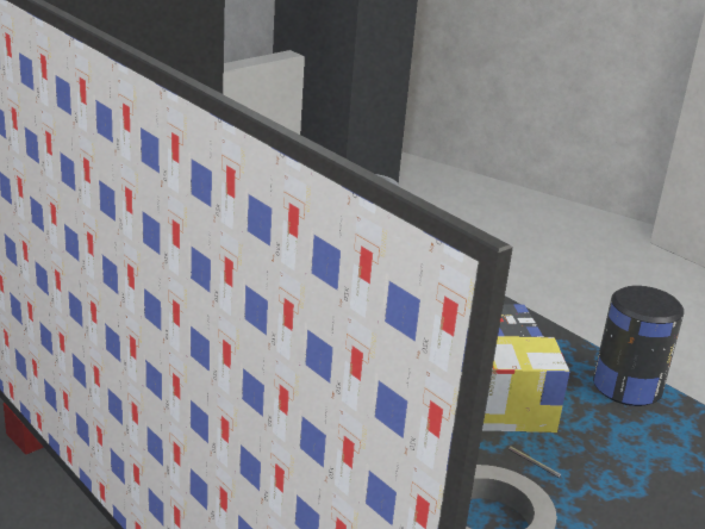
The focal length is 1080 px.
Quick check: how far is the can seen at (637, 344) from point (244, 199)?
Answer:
approx. 69.2 centimetres
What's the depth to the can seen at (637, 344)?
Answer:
approx. 111.9 centimetres
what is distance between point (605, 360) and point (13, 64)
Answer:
approx. 70.6 centimetres
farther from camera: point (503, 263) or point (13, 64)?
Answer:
point (13, 64)
